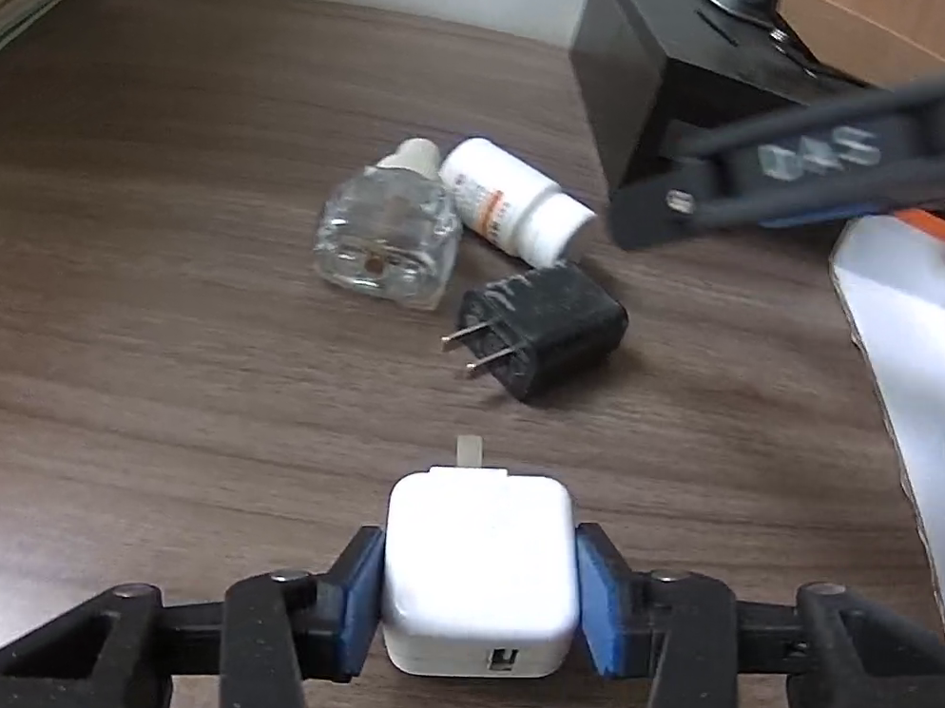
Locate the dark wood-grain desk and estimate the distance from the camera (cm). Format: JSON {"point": [56, 351], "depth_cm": 19}
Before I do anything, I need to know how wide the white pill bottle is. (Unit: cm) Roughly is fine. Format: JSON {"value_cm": 3}
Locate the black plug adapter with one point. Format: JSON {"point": [545, 332]}
